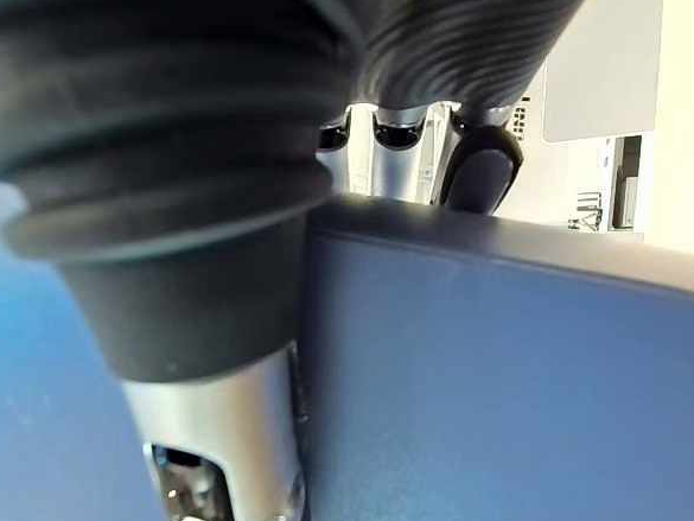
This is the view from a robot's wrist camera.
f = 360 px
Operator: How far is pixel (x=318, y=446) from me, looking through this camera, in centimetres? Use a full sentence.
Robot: Pixel (x=318, y=446) appears at a camera distance of 8.7 centimetres.
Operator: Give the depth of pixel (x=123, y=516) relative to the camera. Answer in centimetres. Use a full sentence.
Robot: The distance between the lens and pixel (x=123, y=516) is 10.1 centimetres.
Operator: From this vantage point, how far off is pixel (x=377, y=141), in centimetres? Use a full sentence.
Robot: Pixel (x=377, y=141) lies at roughly 13.3 centimetres from the camera.
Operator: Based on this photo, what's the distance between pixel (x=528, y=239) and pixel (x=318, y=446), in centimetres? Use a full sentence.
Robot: Pixel (x=528, y=239) and pixel (x=318, y=446) are 7.1 centimetres apart.
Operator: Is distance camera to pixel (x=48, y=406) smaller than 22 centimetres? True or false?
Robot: True.
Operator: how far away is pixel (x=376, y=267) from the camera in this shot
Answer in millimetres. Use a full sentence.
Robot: Pixel (x=376, y=267) is at a depth of 76 millimetres.
